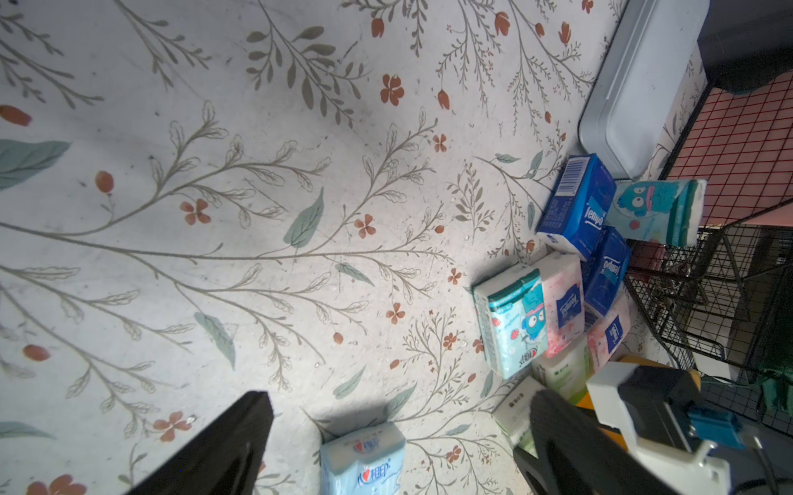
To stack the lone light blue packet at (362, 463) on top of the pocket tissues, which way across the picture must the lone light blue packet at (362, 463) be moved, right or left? Right.
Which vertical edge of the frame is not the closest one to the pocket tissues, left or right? Left.
